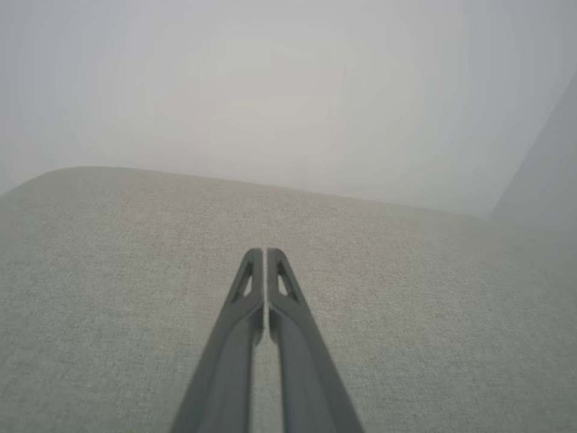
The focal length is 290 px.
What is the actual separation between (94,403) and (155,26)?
61.5 cm

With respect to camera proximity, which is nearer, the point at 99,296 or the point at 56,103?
the point at 99,296

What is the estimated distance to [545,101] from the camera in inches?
26.16

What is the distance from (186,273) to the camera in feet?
0.857

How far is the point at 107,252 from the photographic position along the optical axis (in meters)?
0.269

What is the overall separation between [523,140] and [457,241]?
19.09 inches

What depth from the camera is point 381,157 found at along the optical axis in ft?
2.297

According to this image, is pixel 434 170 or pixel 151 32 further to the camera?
pixel 434 170

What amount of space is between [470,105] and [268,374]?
2.323 ft

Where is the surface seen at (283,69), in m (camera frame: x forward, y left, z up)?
(0.593, 0.009, 0.293)

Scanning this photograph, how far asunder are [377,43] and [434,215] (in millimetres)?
355

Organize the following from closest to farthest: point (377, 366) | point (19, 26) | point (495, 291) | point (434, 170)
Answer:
point (377, 366) < point (495, 291) < point (19, 26) < point (434, 170)

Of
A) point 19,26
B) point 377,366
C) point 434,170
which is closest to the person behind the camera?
point 377,366

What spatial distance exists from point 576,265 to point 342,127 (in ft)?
1.518

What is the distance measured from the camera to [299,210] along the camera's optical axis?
0.409 metres

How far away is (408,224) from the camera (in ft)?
1.420

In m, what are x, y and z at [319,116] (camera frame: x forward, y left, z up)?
(0.643, -0.067, 0.215)

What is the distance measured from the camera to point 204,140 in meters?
0.645

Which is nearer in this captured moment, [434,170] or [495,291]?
[495,291]

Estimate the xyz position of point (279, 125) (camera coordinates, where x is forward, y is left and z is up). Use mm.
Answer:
(645, 20, 197)

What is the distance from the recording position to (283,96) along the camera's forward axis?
2.024ft

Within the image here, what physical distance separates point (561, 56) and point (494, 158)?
23.2 cm

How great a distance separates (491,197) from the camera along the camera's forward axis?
776 millimetres
